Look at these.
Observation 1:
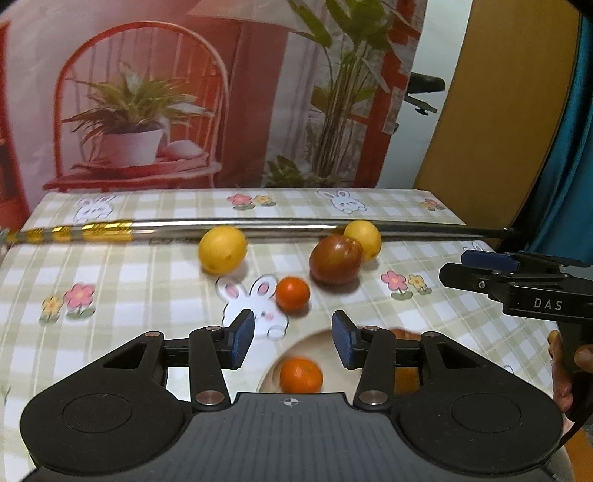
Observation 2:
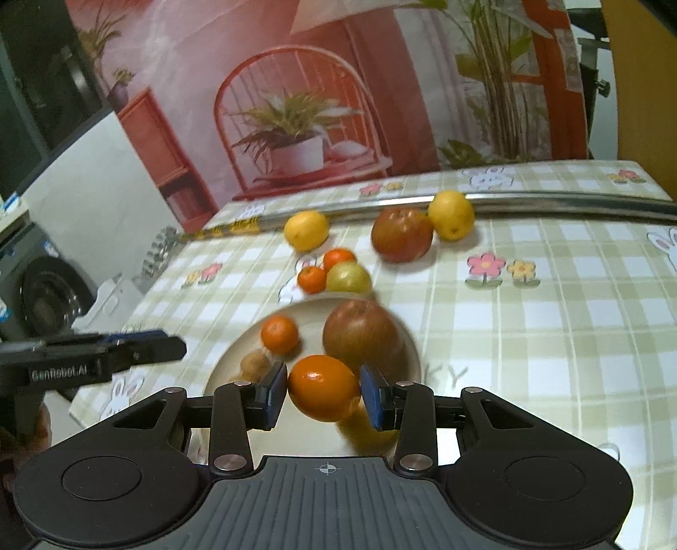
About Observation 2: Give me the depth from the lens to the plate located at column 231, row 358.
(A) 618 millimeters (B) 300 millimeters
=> (B) 300 millimeters
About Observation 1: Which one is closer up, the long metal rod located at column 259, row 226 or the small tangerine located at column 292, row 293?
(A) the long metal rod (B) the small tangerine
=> (B) the small tangerine
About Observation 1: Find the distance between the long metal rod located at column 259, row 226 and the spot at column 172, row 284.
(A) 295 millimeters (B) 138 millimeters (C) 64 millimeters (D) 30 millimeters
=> (B) 138 millimeters
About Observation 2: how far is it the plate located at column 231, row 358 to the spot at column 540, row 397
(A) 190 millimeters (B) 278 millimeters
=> (B) 278 millimeters
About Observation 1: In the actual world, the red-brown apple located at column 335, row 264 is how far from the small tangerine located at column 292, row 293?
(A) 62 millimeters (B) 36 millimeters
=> (A) 62 millimeters
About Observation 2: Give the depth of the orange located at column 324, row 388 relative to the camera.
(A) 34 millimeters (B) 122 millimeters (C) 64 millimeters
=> (B) 122 millimeters
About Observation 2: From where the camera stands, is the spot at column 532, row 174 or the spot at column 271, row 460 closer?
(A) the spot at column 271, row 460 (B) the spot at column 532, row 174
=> (A) the spot at column 271, row 460
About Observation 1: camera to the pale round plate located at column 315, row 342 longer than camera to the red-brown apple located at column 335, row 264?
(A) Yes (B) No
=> (B) No
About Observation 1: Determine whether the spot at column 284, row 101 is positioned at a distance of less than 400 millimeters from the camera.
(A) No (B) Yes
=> (A) No
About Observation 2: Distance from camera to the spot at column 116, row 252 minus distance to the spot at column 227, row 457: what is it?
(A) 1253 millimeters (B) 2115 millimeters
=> (A) 1253 millimeters
